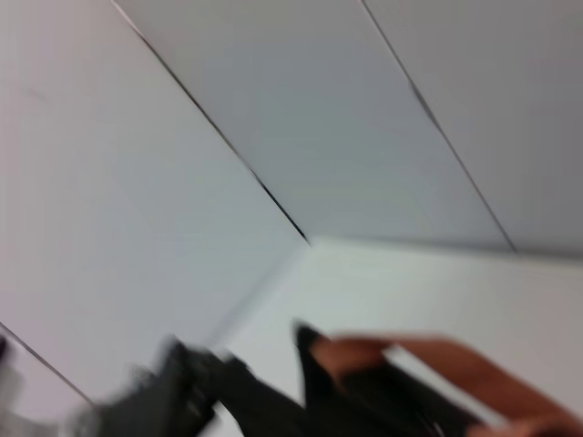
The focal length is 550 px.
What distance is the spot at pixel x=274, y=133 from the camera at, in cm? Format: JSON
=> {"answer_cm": 74}
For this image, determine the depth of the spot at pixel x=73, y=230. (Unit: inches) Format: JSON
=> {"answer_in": 30}
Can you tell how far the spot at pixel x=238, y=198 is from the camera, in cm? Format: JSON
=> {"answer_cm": 90}
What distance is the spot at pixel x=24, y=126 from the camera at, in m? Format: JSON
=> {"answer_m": 0.71}
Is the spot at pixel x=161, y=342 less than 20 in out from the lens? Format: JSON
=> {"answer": false}
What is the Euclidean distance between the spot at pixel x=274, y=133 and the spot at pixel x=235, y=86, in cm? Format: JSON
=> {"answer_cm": 8}
